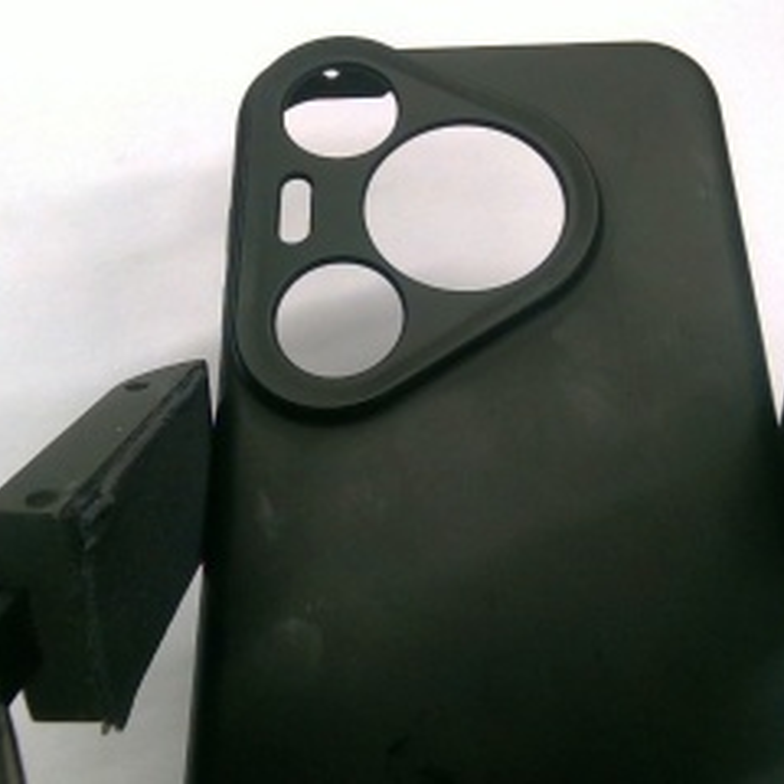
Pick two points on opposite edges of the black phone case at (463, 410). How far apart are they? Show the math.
True size ≈ 6.6 cm
Edges: (219, 409), (771, 412)
Size in the image = √((771 - 219)² + (412 - 409)²) = 552 px
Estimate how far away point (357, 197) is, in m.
0.093
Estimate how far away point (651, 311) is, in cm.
8.8
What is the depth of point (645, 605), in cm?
7.4
